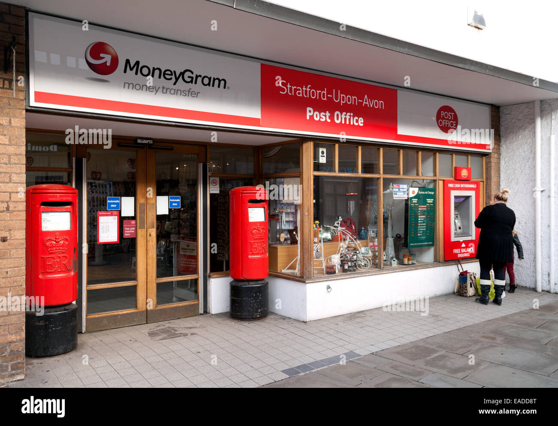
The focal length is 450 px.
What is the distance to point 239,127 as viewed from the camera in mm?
6070

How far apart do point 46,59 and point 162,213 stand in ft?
8.85

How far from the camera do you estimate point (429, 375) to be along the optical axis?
459 centimetres

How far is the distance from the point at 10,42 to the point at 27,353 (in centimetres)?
327

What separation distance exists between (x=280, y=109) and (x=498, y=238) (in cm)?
437

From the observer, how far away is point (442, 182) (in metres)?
8.81

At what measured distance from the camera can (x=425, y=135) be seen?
8.31m

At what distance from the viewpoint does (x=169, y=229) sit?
683 cm

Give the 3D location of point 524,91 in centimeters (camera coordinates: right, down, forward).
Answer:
(454, -224, 838)

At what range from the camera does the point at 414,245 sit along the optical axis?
8.29 meters

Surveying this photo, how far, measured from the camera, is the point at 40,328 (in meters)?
4.98

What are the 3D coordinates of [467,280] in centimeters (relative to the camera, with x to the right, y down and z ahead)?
(353, 127, 848)

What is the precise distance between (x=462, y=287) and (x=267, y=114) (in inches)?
199

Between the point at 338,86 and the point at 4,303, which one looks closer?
the point at 4,303

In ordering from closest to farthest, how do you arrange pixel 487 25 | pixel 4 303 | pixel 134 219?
pixel 4 303
pixel 134 219
pixel 487 25

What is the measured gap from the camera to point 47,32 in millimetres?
4648

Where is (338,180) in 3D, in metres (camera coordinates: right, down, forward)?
(0.96, -0.52, 7.34)

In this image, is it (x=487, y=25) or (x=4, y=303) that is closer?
(x=4, y=303)

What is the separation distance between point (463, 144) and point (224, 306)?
18.7ft

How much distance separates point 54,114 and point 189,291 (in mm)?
3348

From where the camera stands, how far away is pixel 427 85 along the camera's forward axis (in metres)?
7.89

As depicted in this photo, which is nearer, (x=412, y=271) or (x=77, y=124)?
(x=77, y=124)

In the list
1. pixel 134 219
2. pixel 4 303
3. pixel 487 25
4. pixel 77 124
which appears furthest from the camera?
pixel 487 25
